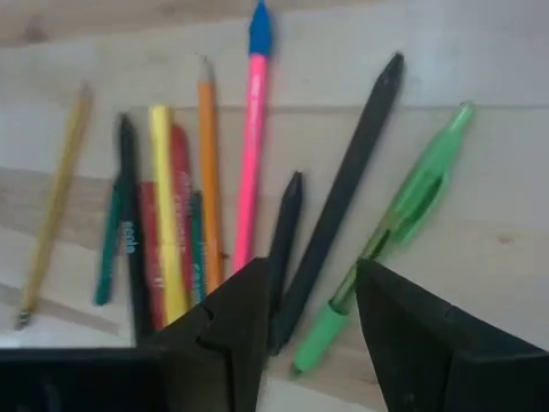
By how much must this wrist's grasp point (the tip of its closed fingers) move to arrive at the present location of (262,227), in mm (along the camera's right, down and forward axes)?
(-18, -9, 76)

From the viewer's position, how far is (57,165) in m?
0.253

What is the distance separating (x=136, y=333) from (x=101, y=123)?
0.427 ft

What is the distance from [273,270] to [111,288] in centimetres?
12.0

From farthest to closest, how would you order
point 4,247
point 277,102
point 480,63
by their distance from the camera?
point 4,247
point 277,102
point 480,63

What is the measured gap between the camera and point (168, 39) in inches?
8.05

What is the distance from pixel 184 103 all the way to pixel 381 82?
0.106 m

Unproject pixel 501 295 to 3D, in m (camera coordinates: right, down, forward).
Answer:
(0.087, 0.035, 0.141)

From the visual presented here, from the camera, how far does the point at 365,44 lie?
0.158 m

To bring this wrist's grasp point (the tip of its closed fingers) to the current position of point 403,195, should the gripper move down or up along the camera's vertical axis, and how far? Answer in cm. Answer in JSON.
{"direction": "up", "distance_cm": 2.4}

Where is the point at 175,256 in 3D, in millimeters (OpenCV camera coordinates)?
(-53, 28, 201)

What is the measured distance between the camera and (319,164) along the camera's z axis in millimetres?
170

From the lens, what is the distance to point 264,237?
7.28 inches

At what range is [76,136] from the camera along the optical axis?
0.789 ft

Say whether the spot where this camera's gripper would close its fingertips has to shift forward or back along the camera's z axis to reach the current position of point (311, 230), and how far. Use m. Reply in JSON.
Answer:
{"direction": "forward", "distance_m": 0.065}

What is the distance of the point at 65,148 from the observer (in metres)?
0.244

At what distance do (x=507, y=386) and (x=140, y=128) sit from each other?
21.4 centimetres

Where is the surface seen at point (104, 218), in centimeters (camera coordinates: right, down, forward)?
(-10.7, 0.8, 23.5)

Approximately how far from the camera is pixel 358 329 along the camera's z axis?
0.166m

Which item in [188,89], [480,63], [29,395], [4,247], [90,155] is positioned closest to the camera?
[29,395]

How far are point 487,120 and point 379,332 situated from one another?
99 millimetres

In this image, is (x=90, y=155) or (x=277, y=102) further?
(x=90, y=155)

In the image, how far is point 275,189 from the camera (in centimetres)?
18.1

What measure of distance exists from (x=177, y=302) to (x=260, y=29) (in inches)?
5.72

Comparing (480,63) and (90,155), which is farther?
(90,155)

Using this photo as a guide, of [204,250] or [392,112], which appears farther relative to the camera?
[204,250]

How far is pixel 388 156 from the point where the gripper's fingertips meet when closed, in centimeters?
7.2
